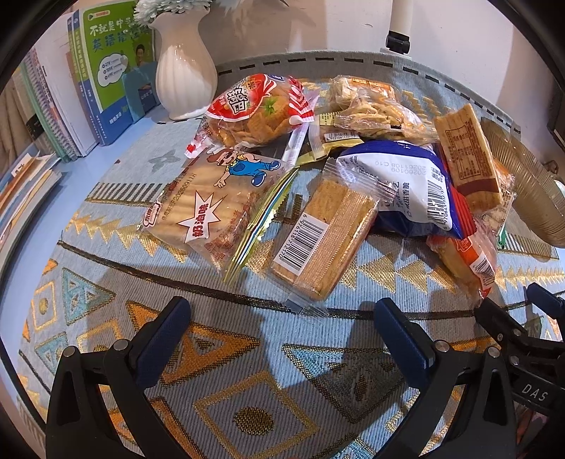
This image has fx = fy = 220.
the spot at (267, 66) depth (from camera) (cm): 25.0
camera-to-spot at (374, 267) distance (cm): 12.7
the spot at (434, 101) distance to camera (cm): 21.0
the spot at (109, 175) rearward offset from the spot at (342, 417) (cm): 11.3
depth at the spot at (243, 136) (cm): 17.5
